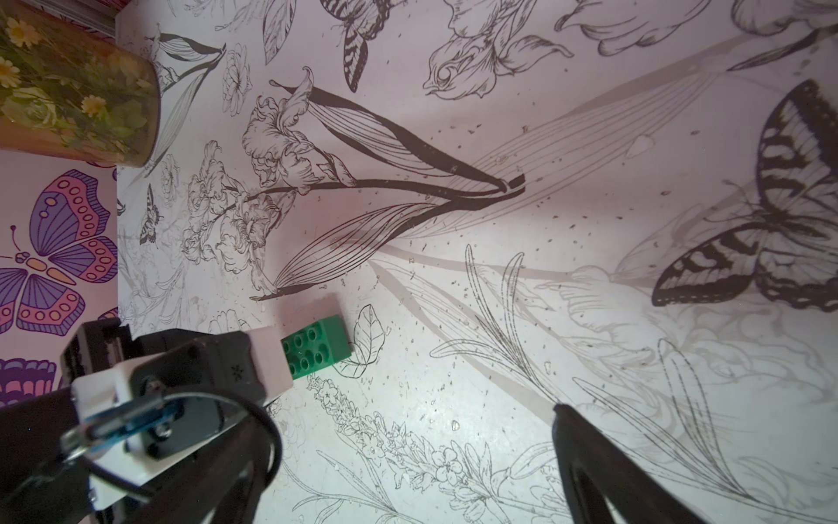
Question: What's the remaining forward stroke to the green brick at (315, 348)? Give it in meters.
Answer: 0.10 m.

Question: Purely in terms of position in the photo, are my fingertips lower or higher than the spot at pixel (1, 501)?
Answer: Higher.

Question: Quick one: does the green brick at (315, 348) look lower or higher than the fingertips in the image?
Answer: Higher.

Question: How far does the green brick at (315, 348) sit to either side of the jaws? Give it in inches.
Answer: Left by 3 in.

